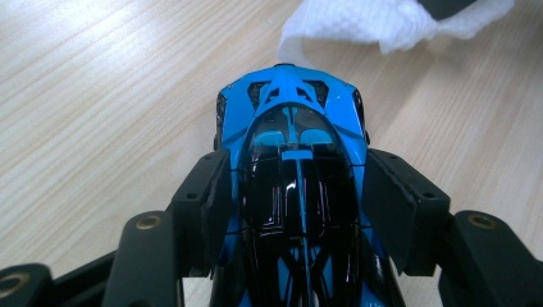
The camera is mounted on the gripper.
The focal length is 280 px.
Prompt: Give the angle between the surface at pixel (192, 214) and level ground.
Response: 35°

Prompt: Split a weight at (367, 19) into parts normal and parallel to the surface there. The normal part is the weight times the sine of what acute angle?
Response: 49°

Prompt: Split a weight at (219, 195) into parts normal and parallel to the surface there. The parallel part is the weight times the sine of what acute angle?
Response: 83°

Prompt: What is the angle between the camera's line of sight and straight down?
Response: 25°

